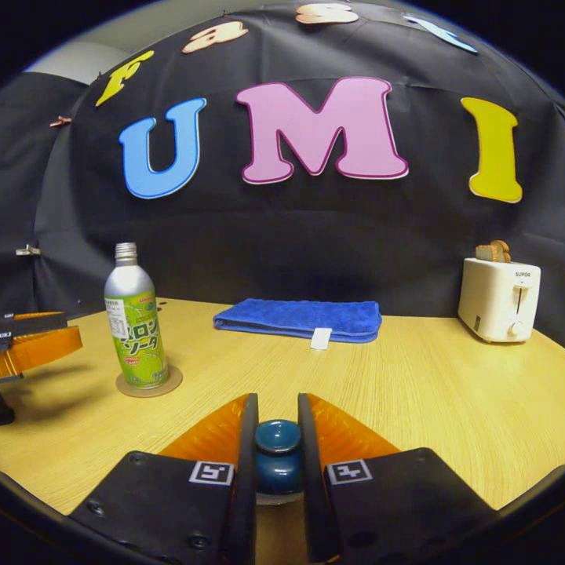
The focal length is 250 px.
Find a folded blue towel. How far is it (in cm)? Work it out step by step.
Location: (298, 318)
Edge pixels: (213, 322), (380, 326)
Size in the image = √((380 - 213)² + (326 - 322)²) = 167 px
Real size ≈ 37.6 cm
Depth = focal length · real size / size in the image = 250 · 37.6 / 167 = 56.3 cm
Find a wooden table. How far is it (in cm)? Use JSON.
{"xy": [440, 392], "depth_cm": 25.1}
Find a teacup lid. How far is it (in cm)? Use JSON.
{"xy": [277, 446], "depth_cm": 9.1}
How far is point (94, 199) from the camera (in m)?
0.735
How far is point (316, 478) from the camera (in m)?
0.061
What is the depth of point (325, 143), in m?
0.488
